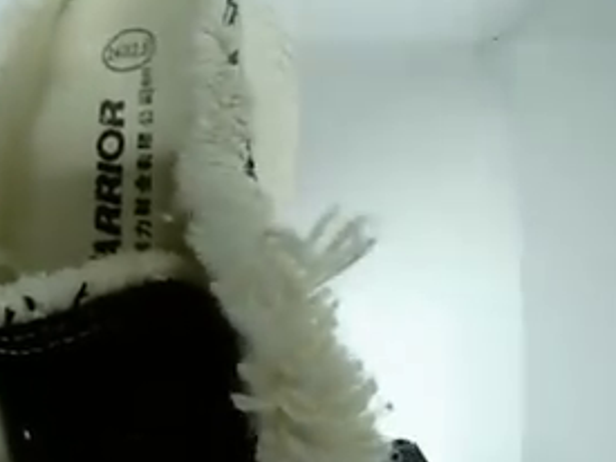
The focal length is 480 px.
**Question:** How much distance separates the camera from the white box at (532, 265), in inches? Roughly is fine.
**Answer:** 11

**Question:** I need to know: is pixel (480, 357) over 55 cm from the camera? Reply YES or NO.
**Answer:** NO

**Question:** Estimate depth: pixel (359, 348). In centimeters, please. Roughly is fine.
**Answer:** 27

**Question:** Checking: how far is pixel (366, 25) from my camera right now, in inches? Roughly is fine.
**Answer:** 9

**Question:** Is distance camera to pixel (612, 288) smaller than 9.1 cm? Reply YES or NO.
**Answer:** NO

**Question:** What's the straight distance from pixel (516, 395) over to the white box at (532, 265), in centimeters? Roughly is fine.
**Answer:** 9

